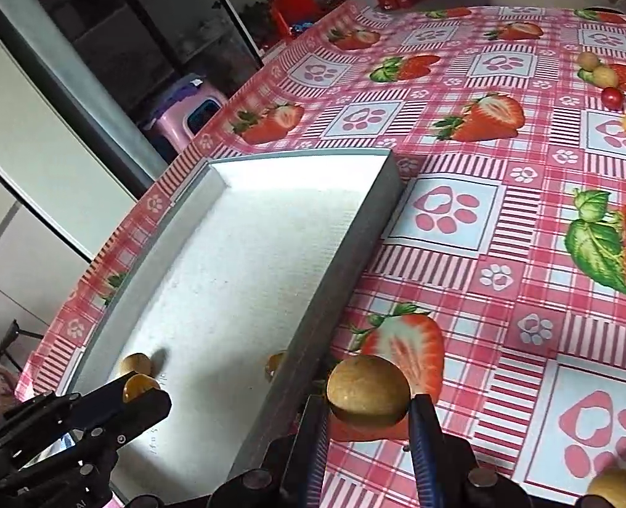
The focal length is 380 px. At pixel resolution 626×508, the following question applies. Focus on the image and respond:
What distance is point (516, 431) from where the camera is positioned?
0.144 m

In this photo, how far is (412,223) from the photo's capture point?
0.829 ft

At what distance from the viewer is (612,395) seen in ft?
0.424

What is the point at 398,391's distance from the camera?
107mm

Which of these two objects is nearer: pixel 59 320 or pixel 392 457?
pixel 392 457

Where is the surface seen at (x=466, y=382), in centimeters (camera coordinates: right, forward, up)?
(7.7, 17.2, -6.4)

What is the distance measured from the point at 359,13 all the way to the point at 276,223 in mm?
505

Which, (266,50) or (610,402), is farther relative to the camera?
(266,50)

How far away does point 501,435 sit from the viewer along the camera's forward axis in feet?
0.481

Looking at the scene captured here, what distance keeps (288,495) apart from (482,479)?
41mm

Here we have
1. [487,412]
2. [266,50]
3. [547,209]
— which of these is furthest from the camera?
[266,50]

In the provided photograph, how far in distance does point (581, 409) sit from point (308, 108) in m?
0.429

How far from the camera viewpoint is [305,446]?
0.083 m

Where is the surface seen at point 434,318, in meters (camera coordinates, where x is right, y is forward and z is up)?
(0.068, 0.203, -0.035)

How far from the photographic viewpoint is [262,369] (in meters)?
0.229

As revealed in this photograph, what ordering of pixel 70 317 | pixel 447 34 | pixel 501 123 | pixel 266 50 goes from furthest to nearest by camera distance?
pixel 266 50 > pixel 447 34 > pixel 70 317 > pixel 501 123

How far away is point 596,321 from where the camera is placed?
155mm

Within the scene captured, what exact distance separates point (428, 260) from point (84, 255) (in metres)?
1.382

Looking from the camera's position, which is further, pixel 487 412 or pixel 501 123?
pixel 501 123

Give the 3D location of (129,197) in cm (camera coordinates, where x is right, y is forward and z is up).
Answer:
(-67.5, 127.3, 22.4)

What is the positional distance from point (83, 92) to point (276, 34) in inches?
50.46

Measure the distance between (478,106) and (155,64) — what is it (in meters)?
1.711

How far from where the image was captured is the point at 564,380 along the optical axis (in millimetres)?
147
